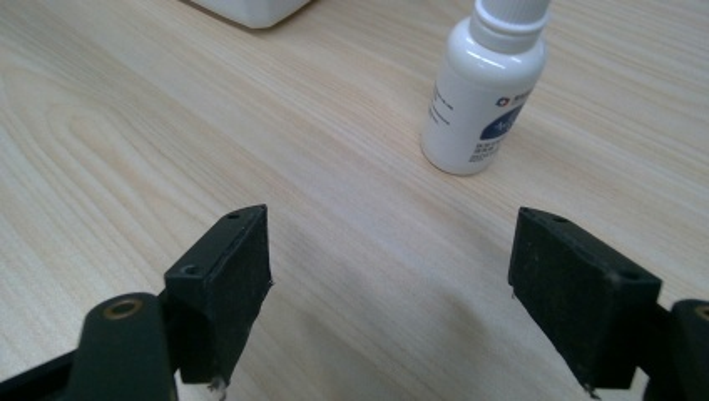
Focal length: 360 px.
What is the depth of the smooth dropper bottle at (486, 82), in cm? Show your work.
Real size ≈ 2.8 cm
Opposite edges: (441, 69), (529, 95)
Size in the image = √((529 - 441)² + (95 - 69)²) = 92 px
Distance = focal length × real size / size in the image = 360 × 2.8 / 92 = 11.0 cm
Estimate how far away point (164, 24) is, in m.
0.192
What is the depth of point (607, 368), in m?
0.065
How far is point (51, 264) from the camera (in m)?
0.123
